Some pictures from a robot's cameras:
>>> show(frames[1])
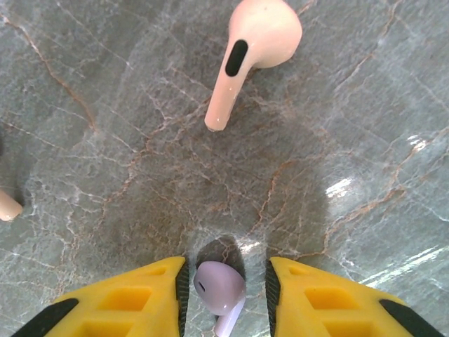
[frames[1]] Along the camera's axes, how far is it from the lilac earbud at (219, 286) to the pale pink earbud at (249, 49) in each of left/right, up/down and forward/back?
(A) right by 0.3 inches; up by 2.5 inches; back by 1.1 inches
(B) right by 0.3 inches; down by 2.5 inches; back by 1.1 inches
A
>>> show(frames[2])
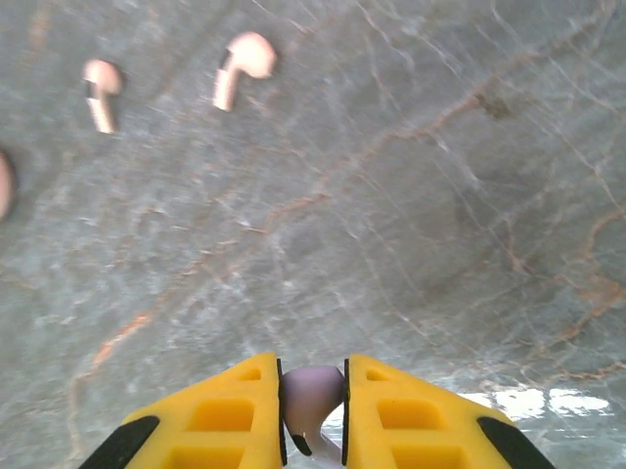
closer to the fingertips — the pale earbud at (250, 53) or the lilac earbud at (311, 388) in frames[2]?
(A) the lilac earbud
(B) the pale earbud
A
